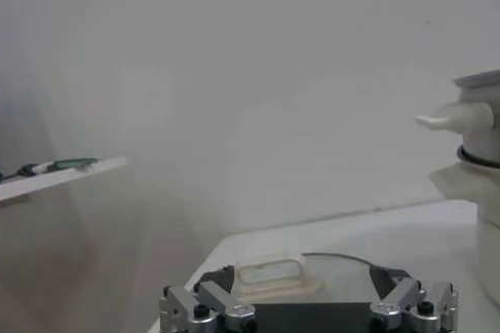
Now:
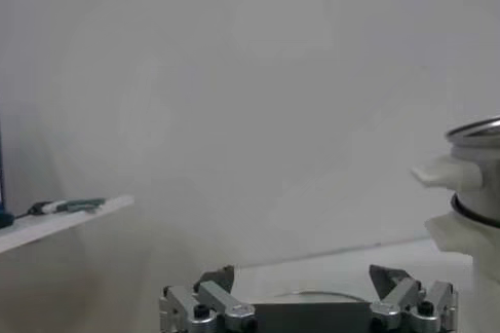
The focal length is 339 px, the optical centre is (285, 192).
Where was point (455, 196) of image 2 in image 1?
[461, 148]
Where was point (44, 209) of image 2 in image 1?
[34, 169]
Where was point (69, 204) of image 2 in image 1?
[59, 161]
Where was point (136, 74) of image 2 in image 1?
[126, 30]
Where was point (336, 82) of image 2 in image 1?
[337, 39]
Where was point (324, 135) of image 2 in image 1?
[324, 95]
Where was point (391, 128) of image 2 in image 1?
[394, 88]
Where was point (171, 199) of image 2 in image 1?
[167, 163]
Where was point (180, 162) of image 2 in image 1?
[174, 124]
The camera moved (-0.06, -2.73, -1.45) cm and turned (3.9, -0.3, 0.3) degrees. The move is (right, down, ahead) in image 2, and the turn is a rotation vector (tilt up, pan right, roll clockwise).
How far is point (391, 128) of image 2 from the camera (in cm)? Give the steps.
Match in image 1: (394, 88)
Lens distortion: small
Corrected for the turn = (394, 88) rotated by (-3.9, 0.3, -0.3) degrees = (393, 112)
Disparity in y = 112 - 128 = -16 px
Pixels from centre = 112 - 192 = -80 px
Depth = (focal length * move down - pixels from centre * move ahead) / disparity = (339 * (-2.73) - (-80) * (-1.45)) / (-16) = (-925.47 - 116) / (-16) = -1041.47 / (-16) = 65.1 cm
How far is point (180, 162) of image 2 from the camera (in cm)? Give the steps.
Match in image 1: (174, 124)
Lens distortion: small
Corrected for the turn = (174, 124) rotated by (-3.9, 0.3, -0.3) degrees = (177, 148)
Disparity in y = 148 - 162 = -14 px
Pixels from centre = 148 - 192 = -44 px
Depth = (focal length * move down - pixels from centre * move ahead) / disparity = (339 * (-2.73) - (-44) * (-1.45)) / (-14) = (-925.47 - 63.8) / (-14) = -989.27 / (-14) = 70.7 cm
